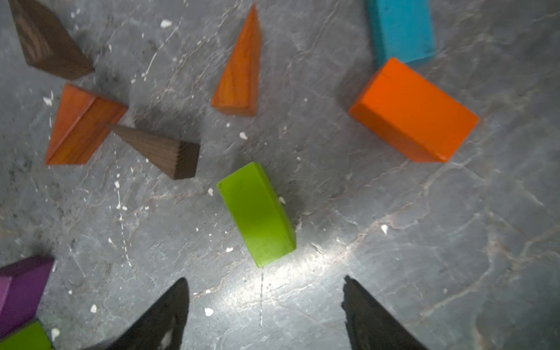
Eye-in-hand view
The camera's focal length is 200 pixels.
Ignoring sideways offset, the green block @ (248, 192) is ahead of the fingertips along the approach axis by 49 millimetres.
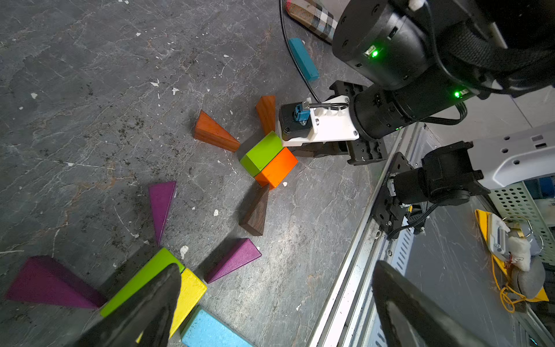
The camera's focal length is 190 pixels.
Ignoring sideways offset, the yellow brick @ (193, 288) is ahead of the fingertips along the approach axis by 55 millimetres.
